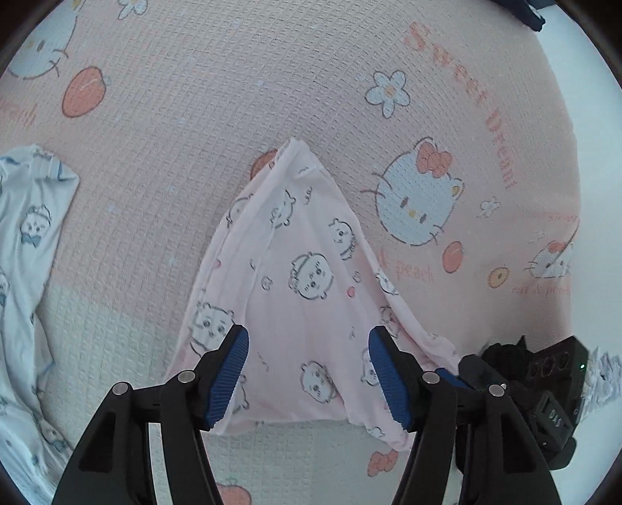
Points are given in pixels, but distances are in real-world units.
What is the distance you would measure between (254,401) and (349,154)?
0.23 meters

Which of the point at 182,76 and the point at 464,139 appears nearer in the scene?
the point at 182,76

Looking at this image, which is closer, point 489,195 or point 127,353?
point 127,353

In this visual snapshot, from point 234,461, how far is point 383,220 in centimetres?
27.7

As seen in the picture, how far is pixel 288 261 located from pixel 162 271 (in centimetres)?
10.0

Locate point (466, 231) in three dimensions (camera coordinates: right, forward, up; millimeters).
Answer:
(252, 333, 37)

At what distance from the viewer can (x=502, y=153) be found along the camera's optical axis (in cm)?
23.4

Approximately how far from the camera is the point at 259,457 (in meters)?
0.14

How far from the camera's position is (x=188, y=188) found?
0.588ft

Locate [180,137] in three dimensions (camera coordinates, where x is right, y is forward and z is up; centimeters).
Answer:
(-11.6, 17.4, 10.4)

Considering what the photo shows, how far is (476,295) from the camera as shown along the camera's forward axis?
1.329ft

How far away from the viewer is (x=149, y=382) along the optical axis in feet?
0.40

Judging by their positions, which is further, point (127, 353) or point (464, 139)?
point (464, 139)

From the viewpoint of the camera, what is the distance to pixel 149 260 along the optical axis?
0.15 metres

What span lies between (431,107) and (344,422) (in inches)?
12.97

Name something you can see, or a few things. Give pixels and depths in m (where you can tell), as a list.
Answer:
- white garment [24, 241]
- bed cover [193, 96]: 0.165 m
- pink garment [307, 296]: 0.198 m

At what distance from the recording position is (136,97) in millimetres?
148

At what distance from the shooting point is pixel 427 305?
12.44 inches
